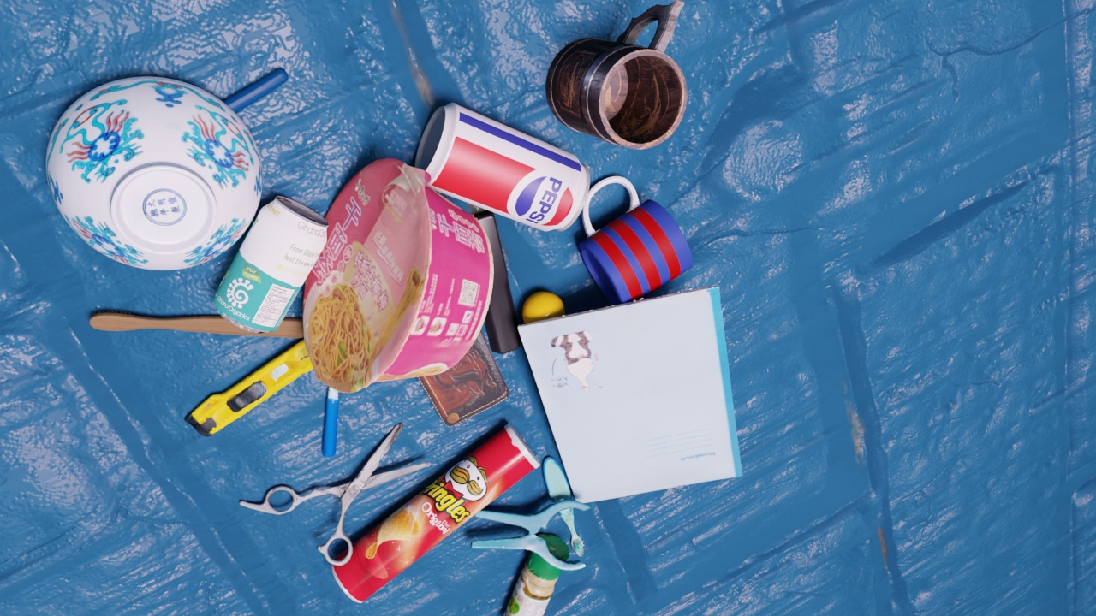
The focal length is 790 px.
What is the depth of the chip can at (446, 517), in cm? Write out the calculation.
Edges: (339, 587), (524, 443)
Actual size parallel to the image plane ~ 22.6 cm
Size in pixels = sqrt((524 - 339)**2 + (587 - 443)**2) = 234 px
Depth = focal length * actual size / size in pixels = 790 * 22.6 / 234 = 76.3 cm
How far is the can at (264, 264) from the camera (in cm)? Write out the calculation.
Edges: (304, 205), (236, 326)
Actual size parallel to the image plane ~ 11.0 cm
Size in pixels = sqrt((304 - 236)**2 + (326 - 205)**2) = 139 px
Depth = focal length * actual size / size in pixels = 790 * 11.0 / 139 = 62.5 cm
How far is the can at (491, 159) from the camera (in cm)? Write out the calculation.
Edges: (420, 136), (583, 207)
Actual size parallel to the image plane ~ 14.6 cm
Size in pixels = sqrt((583 - 420)**2 + (207 - 136)**2) = 178 px
Depth = focal length * actual size / size in pixels = 790 * 14.6 / 178 = 64.8 cm
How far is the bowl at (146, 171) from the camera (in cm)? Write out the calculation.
Edges: (46, 171), (259, 171)
Actual size parallel to the image plane ~ 15.1 cm
Size in pixels = 259 - 46 = 213 px
Depth = focal length * actual size / size in pixels = 790 * 15.1 / 213 = 56.0 cm
